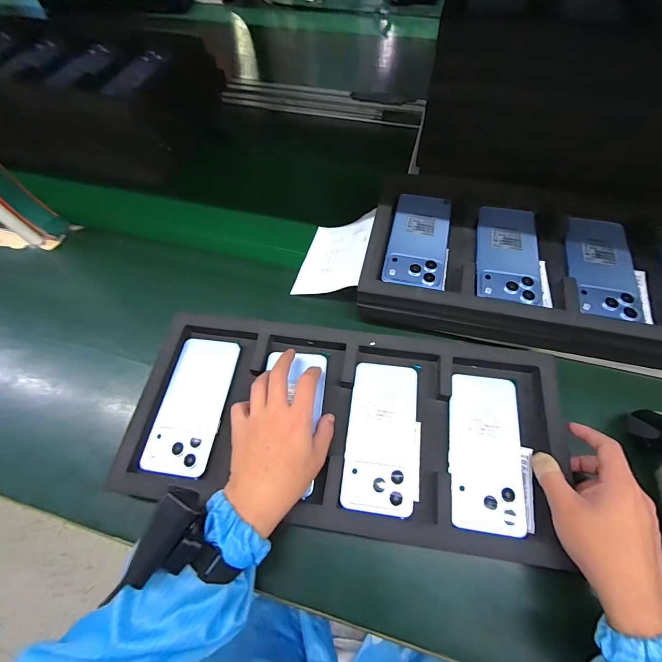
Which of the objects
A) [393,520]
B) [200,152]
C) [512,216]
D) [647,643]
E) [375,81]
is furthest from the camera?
[375,81]

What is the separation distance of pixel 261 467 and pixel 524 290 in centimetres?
34.8

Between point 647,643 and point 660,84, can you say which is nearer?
point 647,643

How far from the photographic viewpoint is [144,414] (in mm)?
405

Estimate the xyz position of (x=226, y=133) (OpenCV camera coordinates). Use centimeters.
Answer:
(-18.6, -35.6, 62.0)

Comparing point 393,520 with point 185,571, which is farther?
point 393,520

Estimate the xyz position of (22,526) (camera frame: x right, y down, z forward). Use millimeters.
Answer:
(-935, 591, 1109)

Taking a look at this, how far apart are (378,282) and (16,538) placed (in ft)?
4.571

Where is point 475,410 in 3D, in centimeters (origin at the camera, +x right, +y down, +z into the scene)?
(16.7, 9.1, 39.8)

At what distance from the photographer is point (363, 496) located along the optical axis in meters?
0.365

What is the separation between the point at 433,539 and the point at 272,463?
0.174m

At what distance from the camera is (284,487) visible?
0.323m

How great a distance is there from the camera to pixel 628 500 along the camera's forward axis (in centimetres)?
28.9

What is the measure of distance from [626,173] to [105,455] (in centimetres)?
72.3

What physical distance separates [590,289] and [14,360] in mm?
742

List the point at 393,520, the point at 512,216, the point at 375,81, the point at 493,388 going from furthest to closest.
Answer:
the point at 375,81 → the point at 512,216 → the point at 493,388 → the point at 393,520

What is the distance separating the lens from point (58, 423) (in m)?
0.438

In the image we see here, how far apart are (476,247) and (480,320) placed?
9.8 centimetres

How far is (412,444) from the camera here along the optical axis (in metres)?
0.391

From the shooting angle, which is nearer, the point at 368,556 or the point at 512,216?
the point at 368,556

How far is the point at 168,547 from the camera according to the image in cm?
28.2

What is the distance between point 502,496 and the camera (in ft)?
1.162

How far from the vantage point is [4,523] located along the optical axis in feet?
3.660
